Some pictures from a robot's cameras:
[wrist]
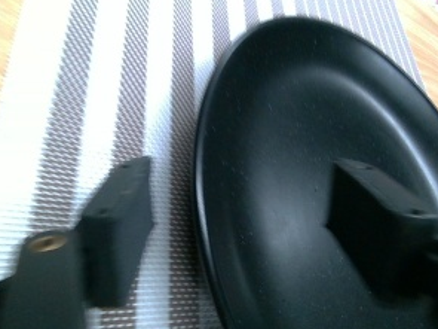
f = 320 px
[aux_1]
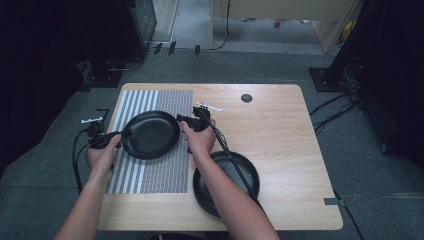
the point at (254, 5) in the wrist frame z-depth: 19.7 centimeters
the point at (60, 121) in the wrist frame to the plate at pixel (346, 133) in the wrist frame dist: 15.0 centimeters
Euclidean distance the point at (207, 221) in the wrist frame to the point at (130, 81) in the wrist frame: 7.8 centimeters
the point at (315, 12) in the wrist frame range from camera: 23.4 centimeters
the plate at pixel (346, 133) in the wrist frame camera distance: 18.7 centimeters
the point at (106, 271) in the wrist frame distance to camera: 6.7 centimeters
